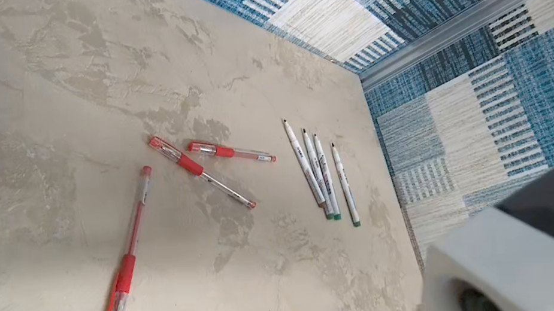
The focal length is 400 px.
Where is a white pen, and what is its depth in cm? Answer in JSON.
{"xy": [339, 165], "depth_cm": 66.5}
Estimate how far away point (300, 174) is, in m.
0.576
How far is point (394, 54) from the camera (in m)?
0.849
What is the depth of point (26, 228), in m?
0.291
